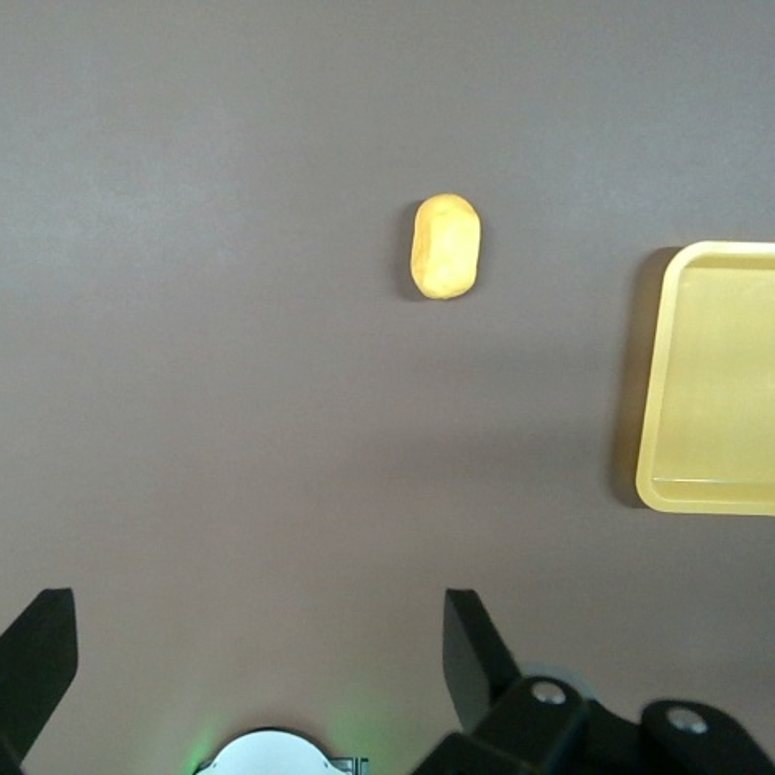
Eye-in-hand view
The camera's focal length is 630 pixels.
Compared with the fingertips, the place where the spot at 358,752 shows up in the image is lower.
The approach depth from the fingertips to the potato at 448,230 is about 15 inches.
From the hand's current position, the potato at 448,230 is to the right.
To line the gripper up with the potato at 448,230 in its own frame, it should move 5 inches to the right and 7 inches up.
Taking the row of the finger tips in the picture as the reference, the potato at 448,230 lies above it.
